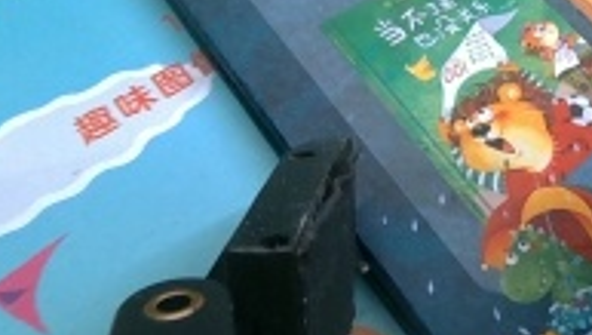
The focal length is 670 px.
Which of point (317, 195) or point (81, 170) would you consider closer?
point (317, 195)

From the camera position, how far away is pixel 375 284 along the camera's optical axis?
0.353 feet

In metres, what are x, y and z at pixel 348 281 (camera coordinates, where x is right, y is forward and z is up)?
(0.007, 0.089, -0.015)

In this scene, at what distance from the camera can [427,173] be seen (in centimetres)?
10.0

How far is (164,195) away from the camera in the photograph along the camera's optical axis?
0.123 metres

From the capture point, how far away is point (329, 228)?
8.0cm

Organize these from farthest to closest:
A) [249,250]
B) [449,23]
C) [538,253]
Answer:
[449,23], [538,253], [249,250]

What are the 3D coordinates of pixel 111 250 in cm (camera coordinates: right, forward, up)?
(-3.0, 12.0, -1.4)

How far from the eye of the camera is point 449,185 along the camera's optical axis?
0.099 meters

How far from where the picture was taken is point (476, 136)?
0.335 feet

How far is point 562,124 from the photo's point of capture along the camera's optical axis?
0.103 metres

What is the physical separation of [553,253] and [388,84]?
3.8 cm

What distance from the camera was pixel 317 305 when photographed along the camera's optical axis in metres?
0.074

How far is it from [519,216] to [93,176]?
7.5 cm

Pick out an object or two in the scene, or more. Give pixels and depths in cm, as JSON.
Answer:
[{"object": "light blue booklet", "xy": [13, 133], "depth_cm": 13.3}]

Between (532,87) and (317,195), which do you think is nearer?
(317,195)

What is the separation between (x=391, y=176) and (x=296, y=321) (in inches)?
1.43

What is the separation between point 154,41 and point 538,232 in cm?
8.4
